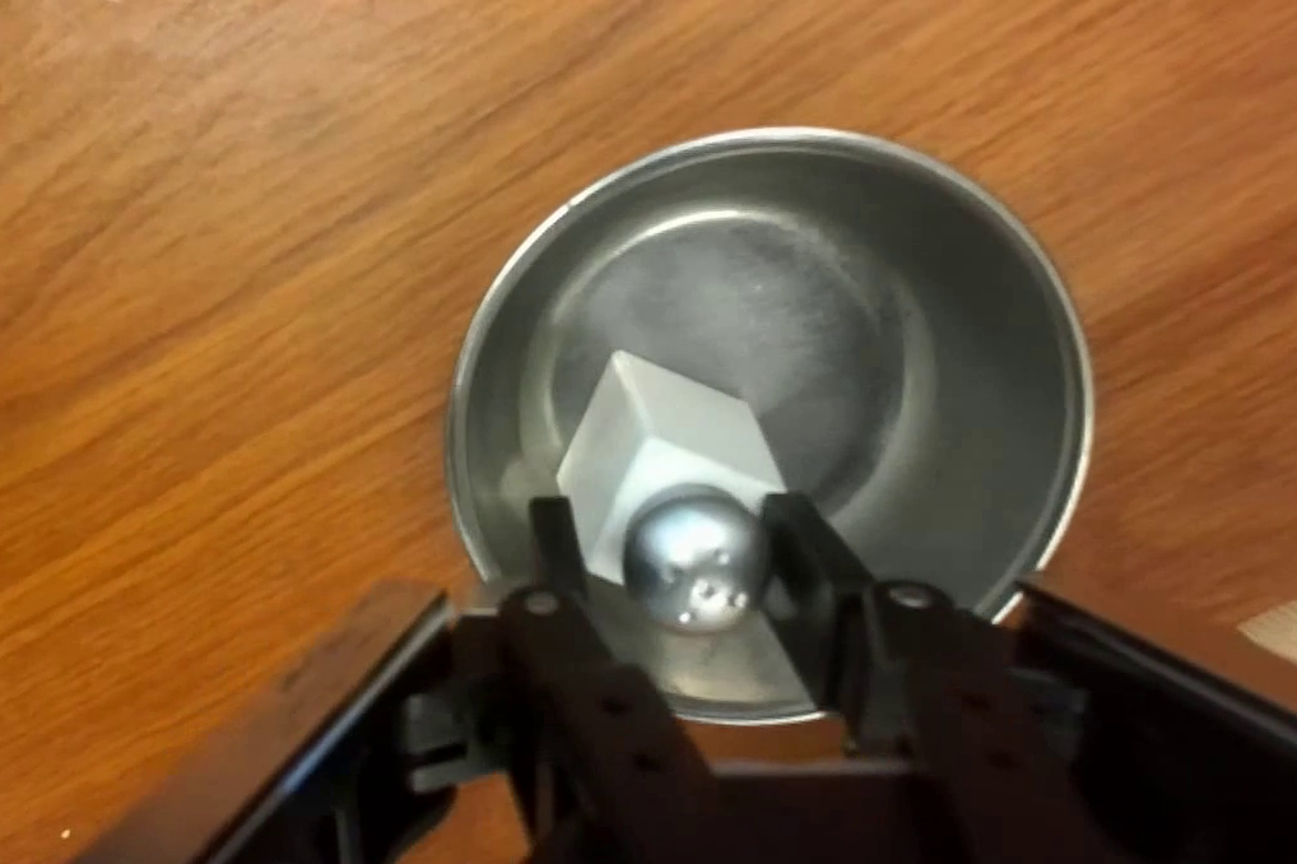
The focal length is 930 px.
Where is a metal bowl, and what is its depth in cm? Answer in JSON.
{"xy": [788, 259], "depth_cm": 21.1}
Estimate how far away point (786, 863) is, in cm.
7.9
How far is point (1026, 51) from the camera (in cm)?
19.8
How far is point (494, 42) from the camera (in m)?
0.203
